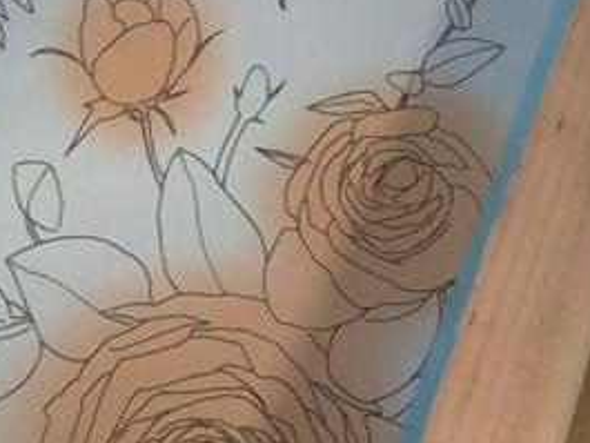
Depth reading at pixel (348, 397)? Reply in plain English.
Answer: Judging by eye, pixel (348, 397) is 11.6 cm from the camera.
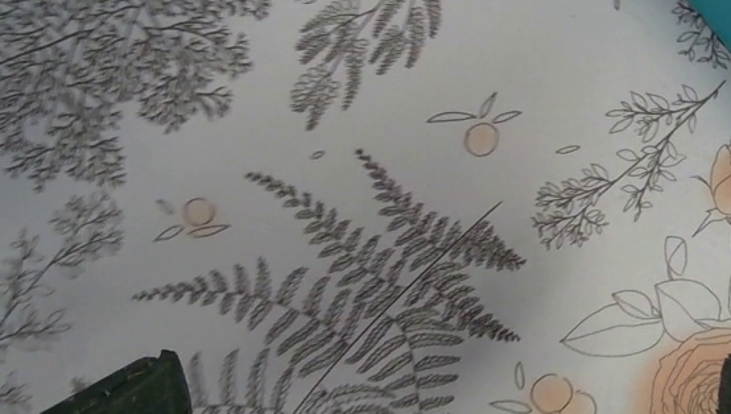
Depth reading at pixel (524, 88)? Reply in plain English.
Answer: Judging by eye, pixel (524, 88) is 13.6 cm from the camera.
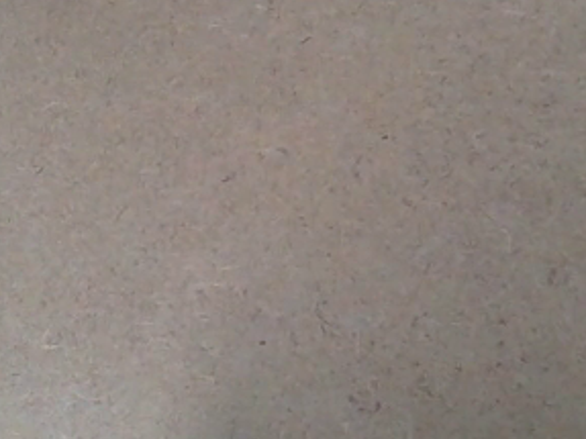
Depth reading at pixel (546, 180)? Reply in plain English.
Answer: Judging by eye, pixel (546, 180) is 10.9 cm from the camera.
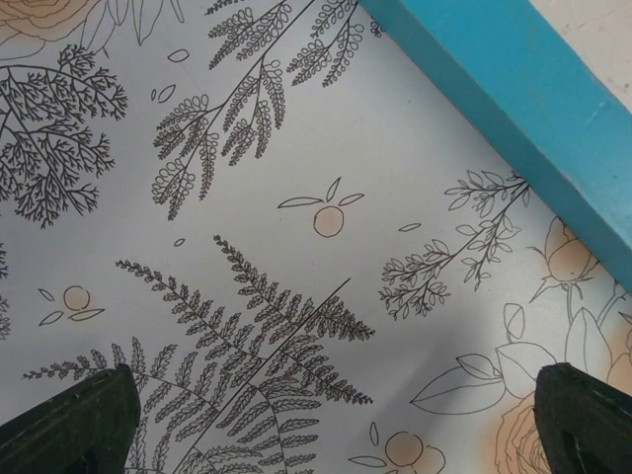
Depth reading at pixel (429, 361)? Reply in plain English.
Answer: Judging by eye, pixel (429, 361) is 11.7 cm from the camera.
